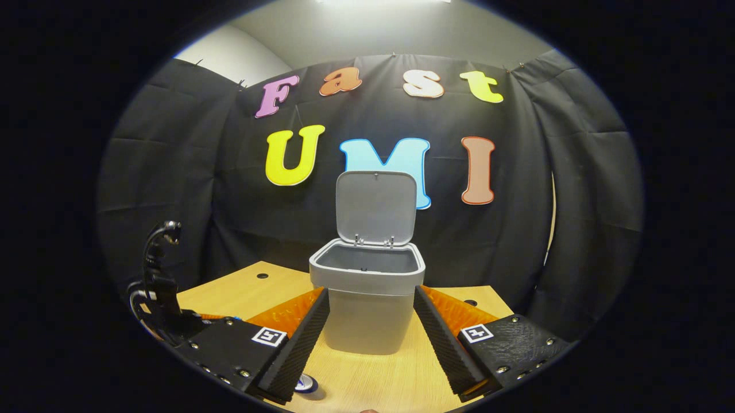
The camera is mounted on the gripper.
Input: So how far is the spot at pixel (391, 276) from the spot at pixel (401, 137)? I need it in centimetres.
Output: distance from the spot at pixel (391, 276) to the spot at pixel (401, 137) is roughly 55.0 centimetres
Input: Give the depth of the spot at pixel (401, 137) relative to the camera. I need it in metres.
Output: The z-distance from the camera to the spot at pixel (401, 137) is 0.611 metres.
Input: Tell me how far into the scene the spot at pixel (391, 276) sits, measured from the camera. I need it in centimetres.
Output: The depth of the spot at pixel (391, 276) is 26.2 centimetres.
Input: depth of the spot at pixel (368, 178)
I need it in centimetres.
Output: The camera sees the spot at pixel (368, 178) at a depth of 40.7 centimetres.
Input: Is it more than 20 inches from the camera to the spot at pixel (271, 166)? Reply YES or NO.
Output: YES.
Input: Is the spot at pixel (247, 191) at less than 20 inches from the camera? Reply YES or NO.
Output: NO.
